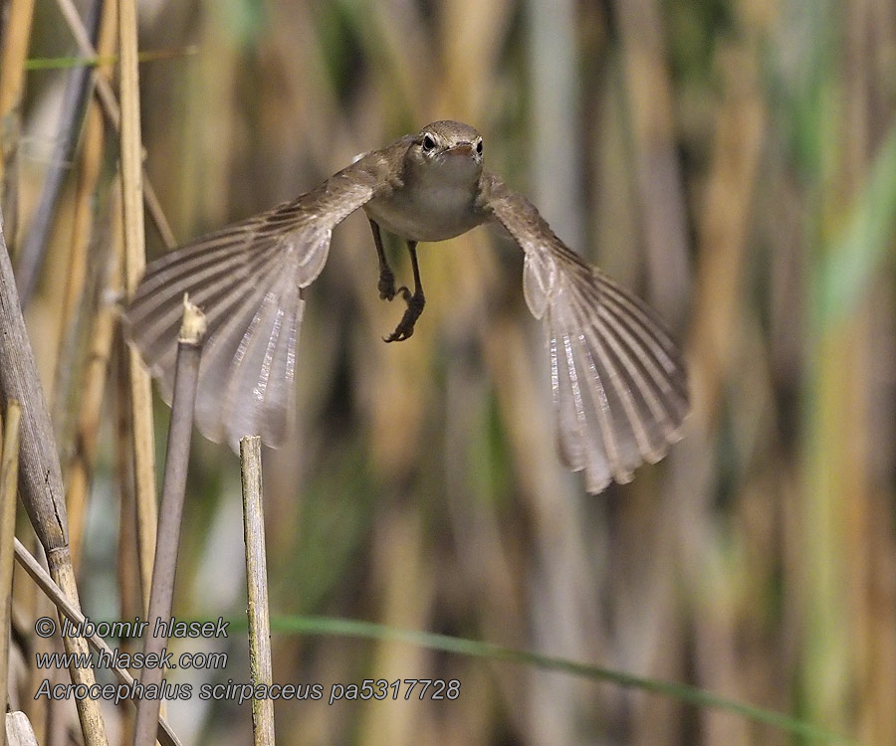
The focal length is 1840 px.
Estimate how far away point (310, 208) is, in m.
0.41
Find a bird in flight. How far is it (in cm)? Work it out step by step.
Location: (416, 209)
Edges: (149, 265), (679, 352)
Apparent size = √((679 - 149)² + (352 - 265)²) = 537 px
Actual size ≈ 12.5 cm
Depth = focal length × actual size / apparent size = 1840 × 12.5 / 537 = 42.8 cm
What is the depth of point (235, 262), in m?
0.41
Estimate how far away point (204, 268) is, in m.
0.41
